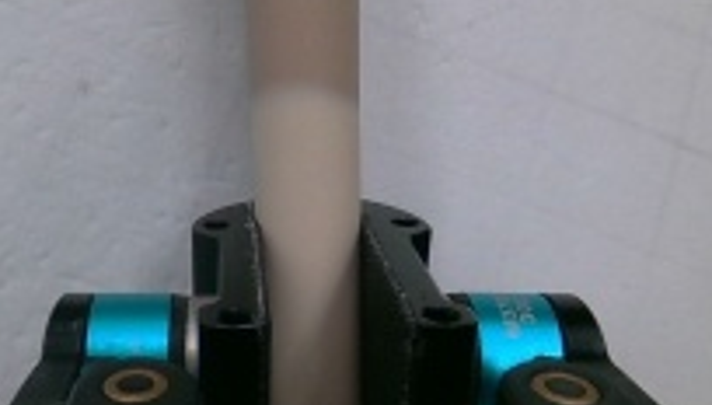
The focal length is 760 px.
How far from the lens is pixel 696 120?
0.470 feet

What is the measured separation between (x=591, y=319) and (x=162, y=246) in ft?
0.205

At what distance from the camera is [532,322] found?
82mm

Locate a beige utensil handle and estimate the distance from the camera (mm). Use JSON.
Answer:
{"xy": [305, 40], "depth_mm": 91}

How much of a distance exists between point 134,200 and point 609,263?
3.09 inches

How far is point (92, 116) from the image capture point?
115 mm

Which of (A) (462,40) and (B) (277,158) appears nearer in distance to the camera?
(B) (277,158)

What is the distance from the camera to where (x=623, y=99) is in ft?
0.460

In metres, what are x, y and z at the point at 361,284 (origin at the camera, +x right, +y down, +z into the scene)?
(0.000, 0.010, 0.093)

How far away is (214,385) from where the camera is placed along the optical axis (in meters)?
0.074

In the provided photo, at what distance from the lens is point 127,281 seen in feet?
0.366

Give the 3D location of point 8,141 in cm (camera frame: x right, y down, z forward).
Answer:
(-5.4, -1.0, 11.1)

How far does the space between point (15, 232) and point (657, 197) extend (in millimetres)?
106

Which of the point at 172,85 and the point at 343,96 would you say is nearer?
the point at 343,96

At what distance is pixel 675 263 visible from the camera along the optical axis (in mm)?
136

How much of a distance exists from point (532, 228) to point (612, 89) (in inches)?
1.17

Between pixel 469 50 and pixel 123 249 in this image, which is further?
pixel 469 50

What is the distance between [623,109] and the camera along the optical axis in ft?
0.459
